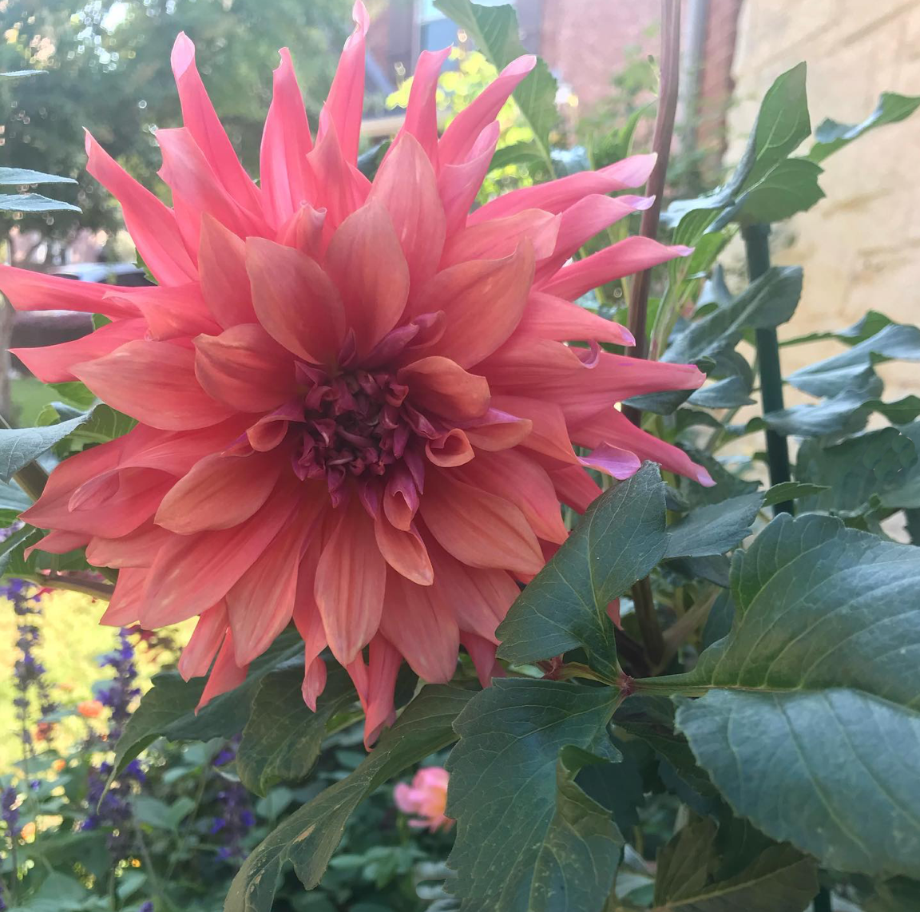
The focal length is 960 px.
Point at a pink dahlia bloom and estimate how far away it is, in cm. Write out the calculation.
Location: (425, 798)
Edge pixels: (423, 767), (429, 829)
Apparent size = sqrt((429 - 423)**2 + (829 - 767)**2) = 62 px
Physical size ~ 4.7 cm
Distance = focal length * physical size / apparent size = 960 * 4.7 / 62 = 72.8 cm
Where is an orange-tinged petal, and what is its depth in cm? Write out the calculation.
Location: (350, 583)
Edge pixels: (346, 664), (352, 496)
Apparent size = sqrt((352 - 346)**2 + (664 - 496)**2) = 168 px
Physical size ~ 5.0 cm
Distance = focal length * physical size / apparent size = 960 * 5.0 / 168 = 28.6 cm
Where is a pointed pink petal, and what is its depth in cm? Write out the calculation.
Location: (569, 188)
Edge pixels: (470, 216), (654, 164)
Apparent size = sqrt((654 - 470)**2 + (216 - 164)**2) = 191 px
Physical size ~ 6.0 cm
Distance = focal length * physical size / apparent size = 960 * 6.0 / 191 = 30.2 cm
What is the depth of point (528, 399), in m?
0.284
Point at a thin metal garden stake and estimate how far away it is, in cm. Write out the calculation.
Location: (769, 362)
Edge pixels: (755, 224), (783, 512)
Apparent size = sqrt((783 - 755)**2 + (512 - 224)**2) = 289 px
Physical size ~ 13.1 cm
Distance = focal length * physical size / apparent size = 960 * 13.1 / 289 = 43.5 cm
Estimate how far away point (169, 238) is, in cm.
28.9
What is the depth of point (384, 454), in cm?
29.6
